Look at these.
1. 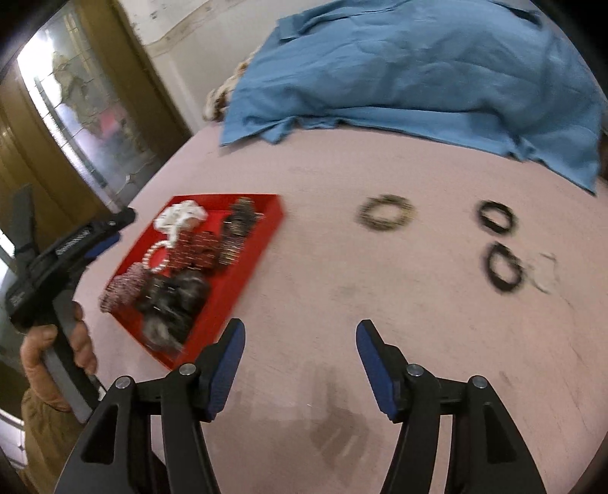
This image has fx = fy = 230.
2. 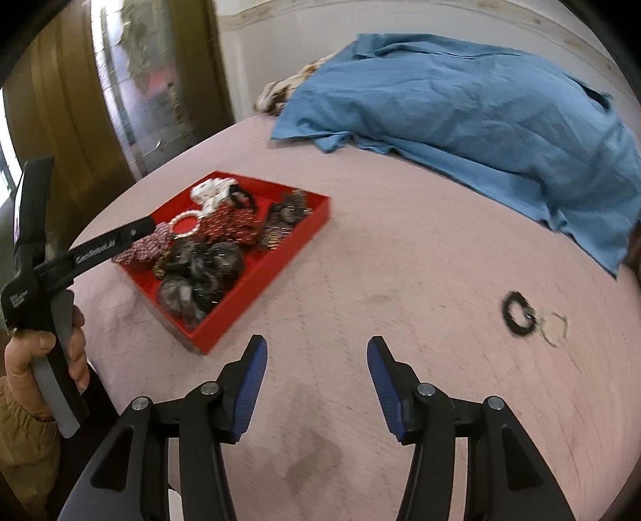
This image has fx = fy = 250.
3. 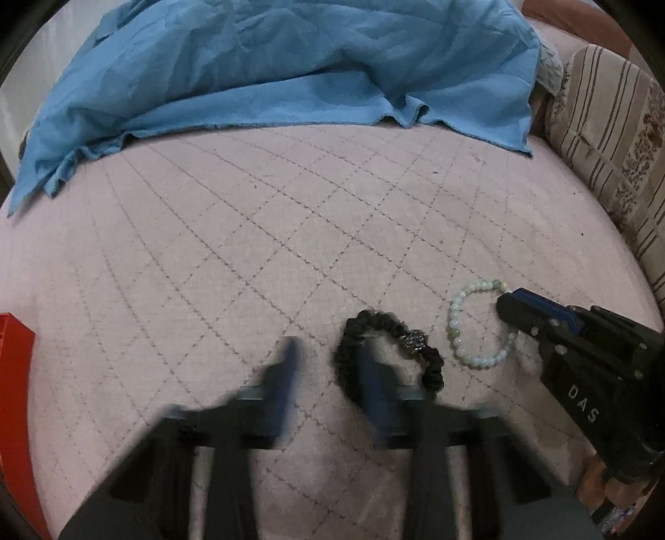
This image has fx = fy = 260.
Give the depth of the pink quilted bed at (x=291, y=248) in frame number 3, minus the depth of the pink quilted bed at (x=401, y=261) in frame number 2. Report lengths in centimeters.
-12.2 centimetres
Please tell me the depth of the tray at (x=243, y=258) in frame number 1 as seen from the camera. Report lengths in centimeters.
Roughly 24.1 centimetres
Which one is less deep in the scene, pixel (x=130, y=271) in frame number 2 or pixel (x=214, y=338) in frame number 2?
Pixel (x=214, y=338) in frame number 2
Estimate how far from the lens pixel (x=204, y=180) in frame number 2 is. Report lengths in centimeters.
Roughly 37.6 centimetres
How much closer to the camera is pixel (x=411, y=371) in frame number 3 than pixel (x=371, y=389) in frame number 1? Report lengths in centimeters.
4.1 centimetres
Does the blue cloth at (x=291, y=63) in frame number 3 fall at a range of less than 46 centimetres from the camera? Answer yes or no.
Yes
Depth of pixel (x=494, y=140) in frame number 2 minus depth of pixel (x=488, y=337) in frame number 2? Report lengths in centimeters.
Roughly 13.6 centimetres
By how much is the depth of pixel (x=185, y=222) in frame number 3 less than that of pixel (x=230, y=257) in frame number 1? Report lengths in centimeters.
8.4 centimetres
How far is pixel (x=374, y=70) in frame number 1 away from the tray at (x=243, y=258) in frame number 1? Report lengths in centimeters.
Roughly 43.3 centimetres
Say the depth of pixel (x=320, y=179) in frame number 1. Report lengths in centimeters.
Roughly 34.0 centimetres
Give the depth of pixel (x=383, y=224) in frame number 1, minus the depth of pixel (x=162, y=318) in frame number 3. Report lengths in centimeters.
12.7 centimetres
